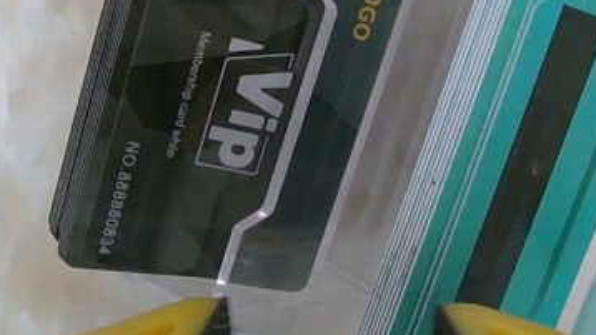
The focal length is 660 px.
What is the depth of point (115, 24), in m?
0.136
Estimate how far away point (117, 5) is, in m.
0.135
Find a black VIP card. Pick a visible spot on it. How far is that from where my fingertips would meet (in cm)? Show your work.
Where the fingertips would meet: at (332, 333), depth ≈ 9.4 cm
Black VIP card: at (213, 14), depth ≈ 13.9 cm
Ahead = object depth − fingertip depth = 13.9 − 9.4 = 4.5 cm
Right of the fingertips ≈ -2.5 cm
Down from the fingertips ≈ -5.1 cm
Distance = √(ahead² + right² + down²) = √(4.5² + (-2.5)² + (-5.1)²) = 7.2 cm
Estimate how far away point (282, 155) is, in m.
0.151
